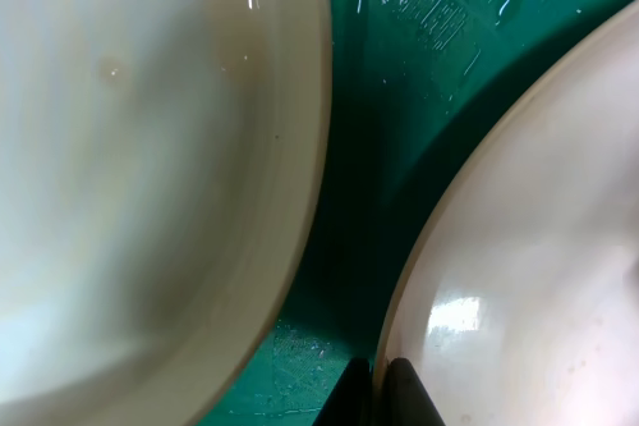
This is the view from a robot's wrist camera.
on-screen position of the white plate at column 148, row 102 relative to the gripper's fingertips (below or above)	above
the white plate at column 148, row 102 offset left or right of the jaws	left by 4.3 cm
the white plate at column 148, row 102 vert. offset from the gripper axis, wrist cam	up by 6.0 cm
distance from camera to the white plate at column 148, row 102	7.8 cm
